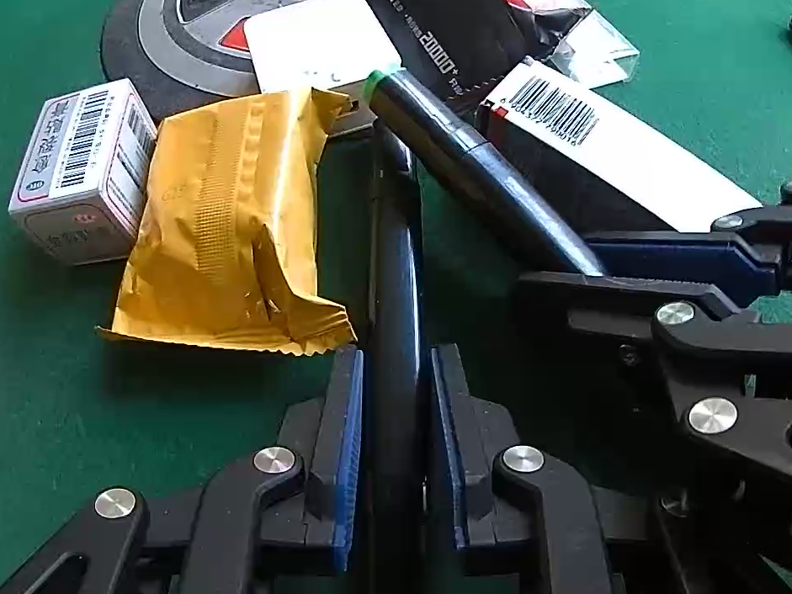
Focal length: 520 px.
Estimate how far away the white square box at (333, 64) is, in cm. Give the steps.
Real span ≈ 4.5 cm
Edge pixels: (259, 85), (394, 48)
Span in the image = √((394 − 259)² + (85 − 48)²) = 140 px
Depth = focal length × real span / span in the image = 520 × 4.5 / 140 = 16.7 cm
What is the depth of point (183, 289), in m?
0.124
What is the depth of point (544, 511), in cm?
6.5
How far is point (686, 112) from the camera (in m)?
0.179
